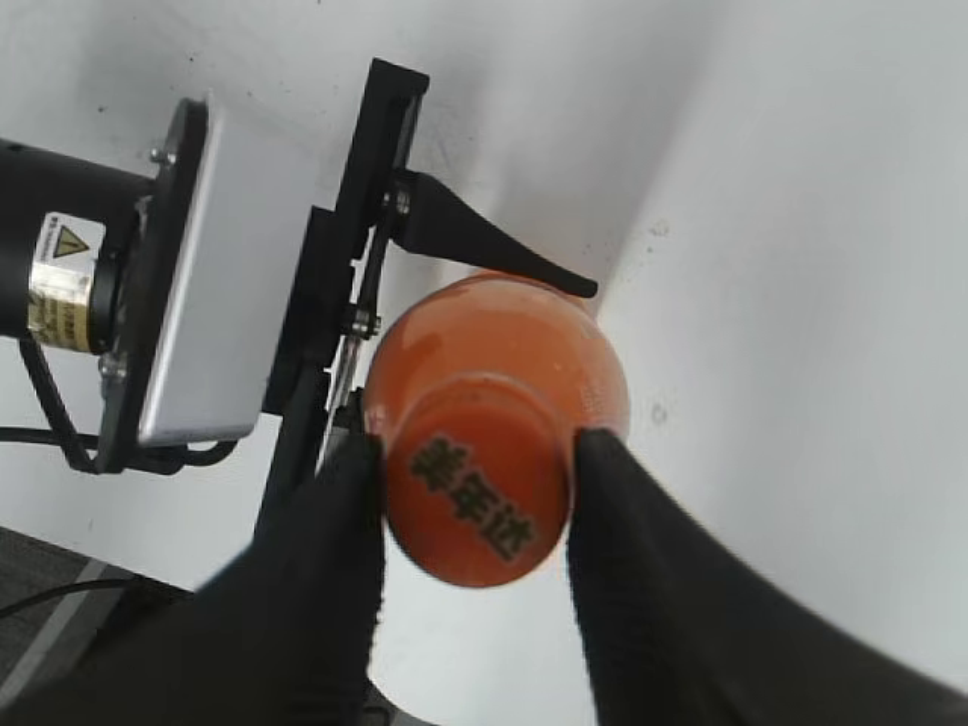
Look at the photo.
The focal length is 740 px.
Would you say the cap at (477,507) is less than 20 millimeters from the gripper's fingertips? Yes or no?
yes

